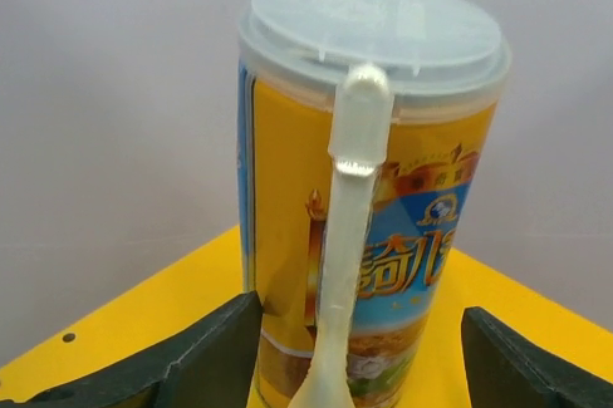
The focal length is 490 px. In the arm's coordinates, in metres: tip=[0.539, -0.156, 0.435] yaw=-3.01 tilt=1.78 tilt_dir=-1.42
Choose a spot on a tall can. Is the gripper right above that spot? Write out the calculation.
Tall can: at (378, 20)
Spot straight below the gripper: (360, 311)
Gap right in the picture ≈ -0.005 m, after correcting for the viewing angle (in raw pixels, the point is right of the landing spot)
Gap up in the picture ≈ 0.024 m
Picture right, in the arm's axes = (cos(yaw), sin(yaw)) = (cos(-3.01), sin(-3.01)) = (-0.991, -0.131)
Picture up, in the arm's axes = (-sin(yaw), cos(yaw)) = (0.131, -0.991)
Move = gap right × picture right + gap up × picture up = -0.005 × (-0.991, -0.131) + 0.024 × (0.131, -0.991) = (0.008, -0.023) m
Goal = tip + move = (0.539, -0.156) + (0.008, -0.023) = (0.547, -0.179) m
Distance to move = √(0.008² + (-0.023)²) = 0.024 m
Lined up (within 0.02 m)? 0.024 ≥ 0.02, so no
